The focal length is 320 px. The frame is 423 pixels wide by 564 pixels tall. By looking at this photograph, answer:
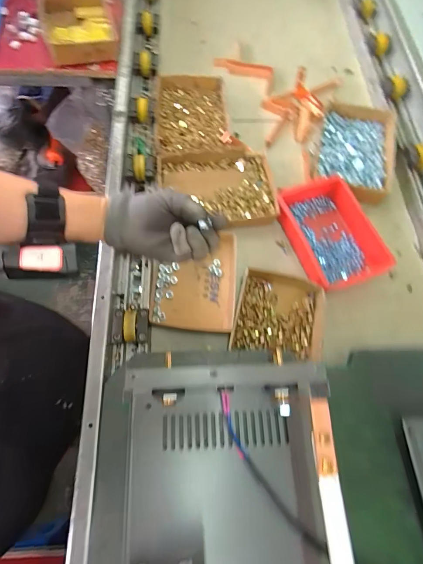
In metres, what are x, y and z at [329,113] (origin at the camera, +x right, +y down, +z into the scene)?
(0.260, -0.372, 0.696)

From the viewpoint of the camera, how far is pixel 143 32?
0.75 meters

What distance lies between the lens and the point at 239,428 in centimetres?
41.4

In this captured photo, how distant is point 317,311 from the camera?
1.838 feet

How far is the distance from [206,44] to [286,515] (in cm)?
99.9

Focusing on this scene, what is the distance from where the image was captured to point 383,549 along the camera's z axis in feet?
1.26

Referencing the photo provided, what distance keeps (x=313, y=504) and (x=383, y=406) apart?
0.463 feet

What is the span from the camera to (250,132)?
71.3 centimetres

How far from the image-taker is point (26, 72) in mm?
637

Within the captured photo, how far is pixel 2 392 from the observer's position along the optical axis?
0.41 metres

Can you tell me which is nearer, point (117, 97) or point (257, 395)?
point (257, 395)

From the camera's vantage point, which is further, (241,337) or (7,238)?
(241,337)

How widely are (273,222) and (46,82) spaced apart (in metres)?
0.58

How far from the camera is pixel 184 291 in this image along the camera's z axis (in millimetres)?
558

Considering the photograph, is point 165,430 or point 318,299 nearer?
point 165,430

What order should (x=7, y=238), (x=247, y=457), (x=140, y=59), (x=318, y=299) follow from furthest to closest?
(x=140, y=59)
(x=318, y=299)
(x=247, y=457)
(x=7, y=238)

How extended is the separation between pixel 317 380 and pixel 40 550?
0.85 m

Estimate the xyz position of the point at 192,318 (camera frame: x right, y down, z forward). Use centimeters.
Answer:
(-3.3, 6.1, 54.8)

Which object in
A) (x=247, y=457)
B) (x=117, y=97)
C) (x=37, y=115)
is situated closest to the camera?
(x=247, y=457)

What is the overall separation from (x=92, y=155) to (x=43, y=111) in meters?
0.25

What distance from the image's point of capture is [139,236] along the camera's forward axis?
1.210 feet

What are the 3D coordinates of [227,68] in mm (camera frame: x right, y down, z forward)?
(39, -536, 779)

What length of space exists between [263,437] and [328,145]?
1.829 ft
